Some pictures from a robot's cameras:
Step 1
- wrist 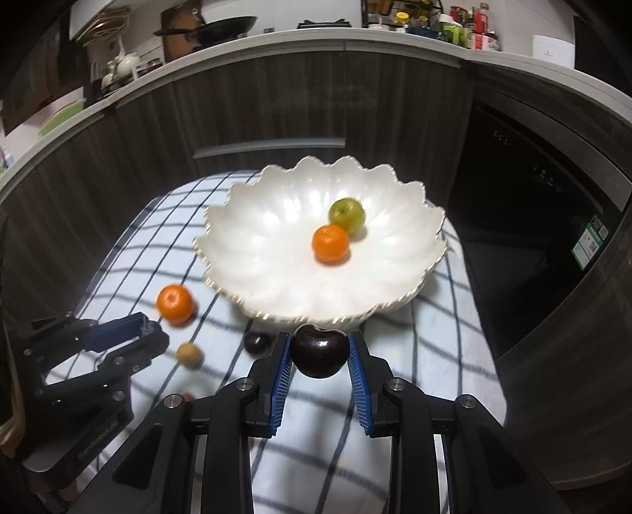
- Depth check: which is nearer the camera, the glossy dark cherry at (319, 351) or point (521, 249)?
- The glossy dark cherry at (319, 351)
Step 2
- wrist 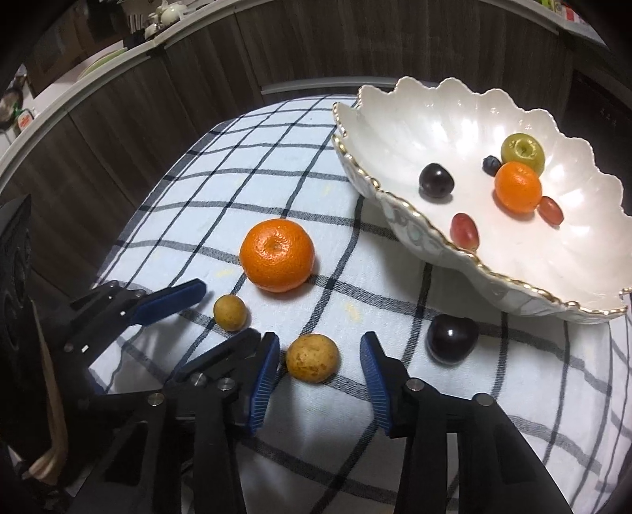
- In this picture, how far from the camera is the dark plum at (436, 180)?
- Roughly 16 cm
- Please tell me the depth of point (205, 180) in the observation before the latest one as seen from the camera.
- Roughly 47 cm
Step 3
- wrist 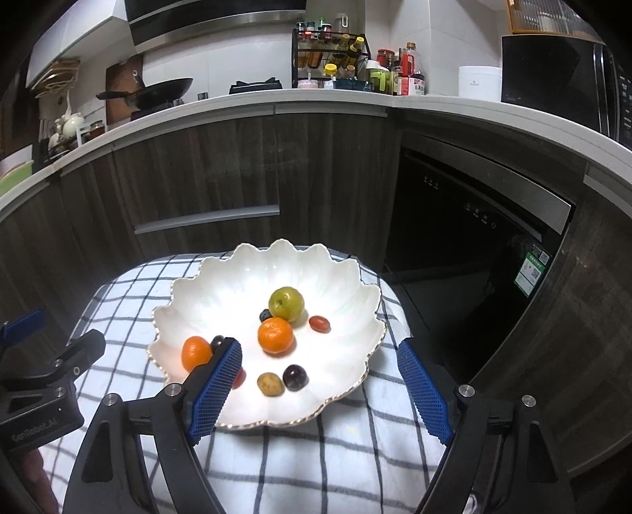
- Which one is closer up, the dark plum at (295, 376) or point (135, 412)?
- Point (135, 412)
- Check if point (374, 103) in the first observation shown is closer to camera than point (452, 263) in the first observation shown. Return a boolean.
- False
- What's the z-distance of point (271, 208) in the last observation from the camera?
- Roughly 80 cm
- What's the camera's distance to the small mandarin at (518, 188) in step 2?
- Roughly 13 cm
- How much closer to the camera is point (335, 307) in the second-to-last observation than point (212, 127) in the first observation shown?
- 55 cm
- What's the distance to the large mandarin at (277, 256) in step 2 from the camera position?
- Roughly 14 cm
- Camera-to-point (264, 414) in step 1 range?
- Roughly 7 cm
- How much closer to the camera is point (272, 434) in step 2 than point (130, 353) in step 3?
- 16 cm
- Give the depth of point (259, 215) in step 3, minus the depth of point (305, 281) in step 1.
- 53 cm
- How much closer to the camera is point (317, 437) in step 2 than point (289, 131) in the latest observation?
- 54 cm
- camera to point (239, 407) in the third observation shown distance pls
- Roughly 22 cm
